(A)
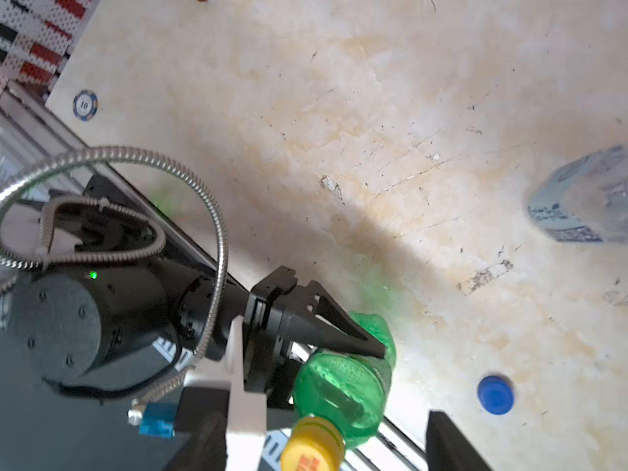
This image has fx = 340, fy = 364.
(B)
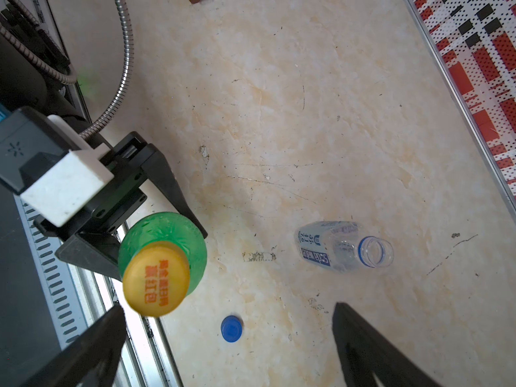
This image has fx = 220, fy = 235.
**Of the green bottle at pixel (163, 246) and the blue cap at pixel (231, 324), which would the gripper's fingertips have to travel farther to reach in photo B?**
the blue cap

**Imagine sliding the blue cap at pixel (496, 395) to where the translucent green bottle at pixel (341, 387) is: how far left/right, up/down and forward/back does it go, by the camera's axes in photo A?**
15.9 cm to the left, then 5.6 cm up, then 12.2 cm back

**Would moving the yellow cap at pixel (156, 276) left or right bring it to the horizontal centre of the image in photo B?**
right

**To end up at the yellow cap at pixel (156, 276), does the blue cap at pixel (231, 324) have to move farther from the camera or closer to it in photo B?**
closer

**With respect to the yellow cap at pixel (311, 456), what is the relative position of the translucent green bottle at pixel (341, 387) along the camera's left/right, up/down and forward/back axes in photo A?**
1.7 cm to the right, then 1.5 cm up, then 4.6 cm forward

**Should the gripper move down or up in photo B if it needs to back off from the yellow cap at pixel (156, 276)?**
down

